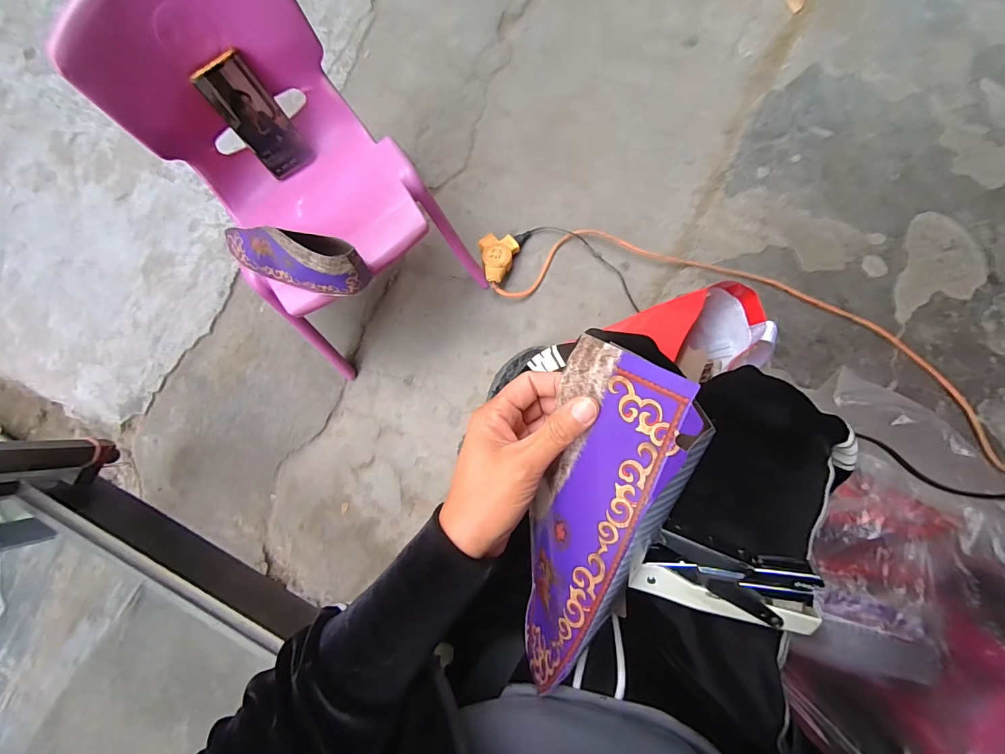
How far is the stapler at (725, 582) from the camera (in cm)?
30.8
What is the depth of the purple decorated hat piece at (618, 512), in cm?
28.1
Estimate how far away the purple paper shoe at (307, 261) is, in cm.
59.7
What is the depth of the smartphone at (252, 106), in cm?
62.0
